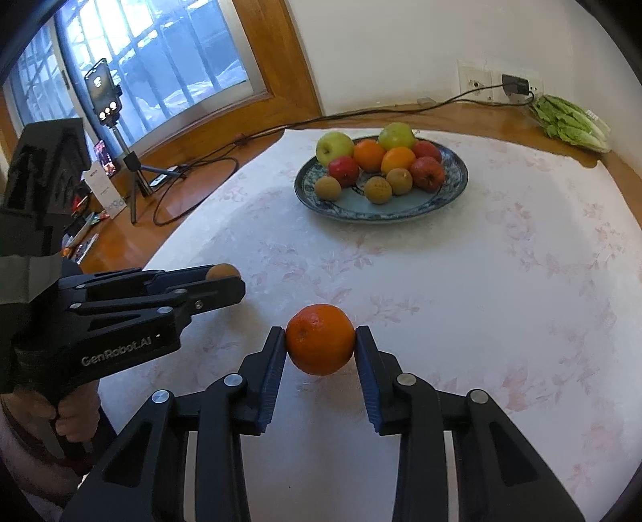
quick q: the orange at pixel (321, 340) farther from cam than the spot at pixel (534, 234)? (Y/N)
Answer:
N
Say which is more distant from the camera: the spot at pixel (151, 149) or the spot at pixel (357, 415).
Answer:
The spot at pixel (151, 149) is deeper.
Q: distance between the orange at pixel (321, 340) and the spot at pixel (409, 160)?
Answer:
187mm or so.
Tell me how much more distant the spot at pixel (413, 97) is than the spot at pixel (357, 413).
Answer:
Looks like 311mm.
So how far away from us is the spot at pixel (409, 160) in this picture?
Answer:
The spot at pixel (409, 160) sits about 207mm away.
